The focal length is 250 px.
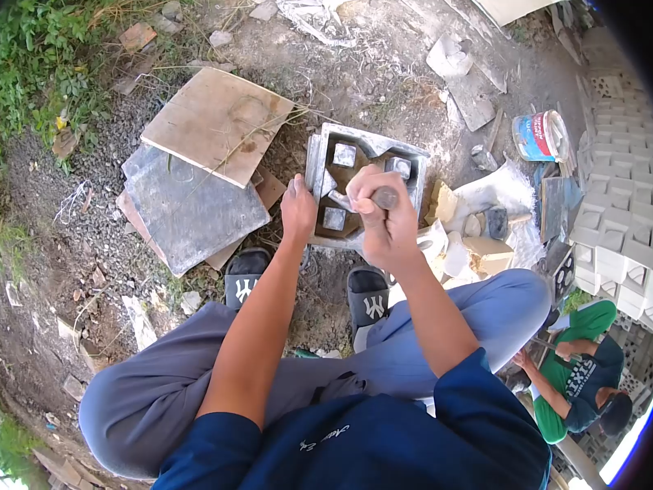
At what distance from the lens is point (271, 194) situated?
53.7cm

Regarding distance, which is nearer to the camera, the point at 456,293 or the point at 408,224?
the point at 408,224

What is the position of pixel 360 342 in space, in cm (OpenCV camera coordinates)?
(9.3, 25.1, 61.3)

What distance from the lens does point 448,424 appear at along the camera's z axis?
8.05 inches

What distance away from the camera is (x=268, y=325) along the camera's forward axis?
0.31 m

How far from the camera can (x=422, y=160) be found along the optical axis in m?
0.48

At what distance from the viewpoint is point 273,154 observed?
540 mm

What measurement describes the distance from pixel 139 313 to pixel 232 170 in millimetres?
472

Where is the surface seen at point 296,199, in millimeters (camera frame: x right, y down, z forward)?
(-51, -78, 429)

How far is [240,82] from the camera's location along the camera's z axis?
46.4cm

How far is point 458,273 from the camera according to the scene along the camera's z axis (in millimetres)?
632

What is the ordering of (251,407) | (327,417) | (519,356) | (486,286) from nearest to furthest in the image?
(251,407) < (327,417) < (486,286) < (519,356)

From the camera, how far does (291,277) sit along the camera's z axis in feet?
1.24

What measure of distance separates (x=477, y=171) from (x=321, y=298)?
61.7 centimetres

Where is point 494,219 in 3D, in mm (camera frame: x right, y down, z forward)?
(551, -86, 686)

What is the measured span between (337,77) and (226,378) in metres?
0.66

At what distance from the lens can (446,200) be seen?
62.6 centimetres

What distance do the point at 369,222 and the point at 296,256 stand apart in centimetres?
18.0

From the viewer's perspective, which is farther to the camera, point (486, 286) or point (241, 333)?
point (486, 286)

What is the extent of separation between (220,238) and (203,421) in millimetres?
364

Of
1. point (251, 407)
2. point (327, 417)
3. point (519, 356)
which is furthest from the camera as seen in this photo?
point (519, 356)

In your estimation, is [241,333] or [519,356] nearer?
[241,333]

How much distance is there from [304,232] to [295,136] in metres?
0.27
